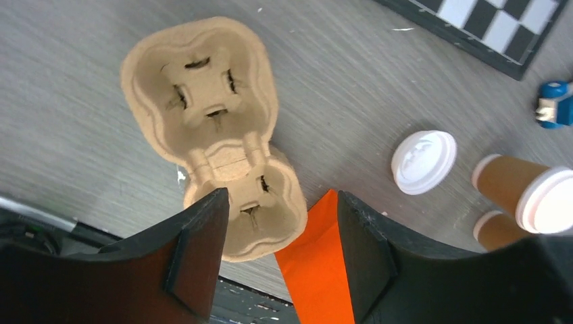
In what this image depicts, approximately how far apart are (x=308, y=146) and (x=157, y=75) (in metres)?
0.18

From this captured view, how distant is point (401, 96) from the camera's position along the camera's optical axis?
1.152ft

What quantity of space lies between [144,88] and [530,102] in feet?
1.61

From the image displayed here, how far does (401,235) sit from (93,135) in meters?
0.30

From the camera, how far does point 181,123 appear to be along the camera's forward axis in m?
0.25

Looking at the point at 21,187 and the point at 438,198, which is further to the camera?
the point at 438,198

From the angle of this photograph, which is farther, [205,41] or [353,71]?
[353,71]

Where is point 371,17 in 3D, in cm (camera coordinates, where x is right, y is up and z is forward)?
(9.0, 15.5, 30.6)

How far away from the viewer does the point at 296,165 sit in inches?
13.86

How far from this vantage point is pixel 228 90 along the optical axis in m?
0.26

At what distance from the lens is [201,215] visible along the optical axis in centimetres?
10.7

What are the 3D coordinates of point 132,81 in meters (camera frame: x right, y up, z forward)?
(-0.107, 0.058, 0.202)

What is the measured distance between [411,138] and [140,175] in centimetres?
32.1

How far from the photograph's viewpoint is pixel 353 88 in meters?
0.33

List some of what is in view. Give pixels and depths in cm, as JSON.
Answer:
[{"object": "tan pulp cup tray", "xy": [216, 128], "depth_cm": 25.1}]

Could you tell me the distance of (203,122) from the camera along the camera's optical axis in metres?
0.26

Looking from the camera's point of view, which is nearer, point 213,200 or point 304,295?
point 213,200

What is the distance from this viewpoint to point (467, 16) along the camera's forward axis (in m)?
0.31
